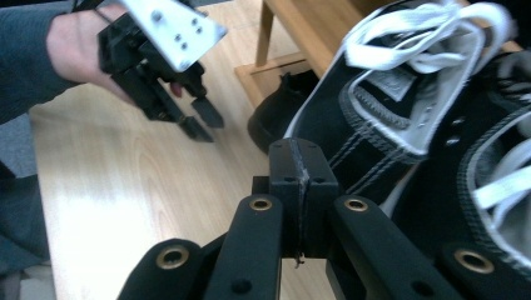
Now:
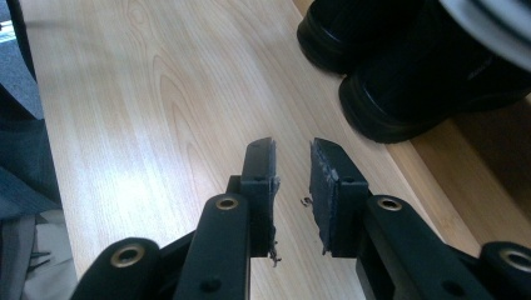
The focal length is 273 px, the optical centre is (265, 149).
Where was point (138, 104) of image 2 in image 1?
[120, 178]
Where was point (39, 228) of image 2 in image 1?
[23, 283]
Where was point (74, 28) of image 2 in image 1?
[70, 112]
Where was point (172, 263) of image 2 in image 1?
on the gripper
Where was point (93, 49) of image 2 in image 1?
[85, 130]
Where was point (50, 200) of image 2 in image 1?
[36, 256]
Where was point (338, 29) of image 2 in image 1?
[273, 131]
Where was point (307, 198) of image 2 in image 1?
hidden
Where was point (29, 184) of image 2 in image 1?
[18, 244]
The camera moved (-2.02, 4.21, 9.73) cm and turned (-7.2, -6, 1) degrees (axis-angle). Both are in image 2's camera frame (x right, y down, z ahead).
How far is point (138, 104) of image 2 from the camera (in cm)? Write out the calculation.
Same point in image 1: (120, 178)
Lens distortion: small
Corrected for the turn = (120, 178) rotated by (7.2, 6, -1) degrees = (156, 145)
Parallax in y = 145 − 104 = 41 px
Pixels from centre = 145 − 149 = -4 px
Depth = (focal length × move down − pixels from centre × move ahead) ÷ parallax = (273 × 4.21 − (-4) × 9.73) ÷ 41 = (1149.33 − (-38.92)) ÷ 41 = 1188.25 ÷ 41 = 29.0 cm
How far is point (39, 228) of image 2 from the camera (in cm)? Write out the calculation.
Same point in image 1: (23, 283)
Lens distortion: small
Corrected for the turn = (23, 283) rotated by (7.2, 6, -1) degrees = (82, 238)
Parallax in x = 82 − 39 = 43 px
Pixels from centre = 82 − 265 = -183 px
Depth = (focal length × move right − pixels from centre × move ahead) ÷ parallax = (273 × (-2.02) − (-183) × 9.73) ÷ 43 = (-551.46 − (-1780.59)) ÷ 43 = 1229.13 ÷ 43 = 28.6 cm
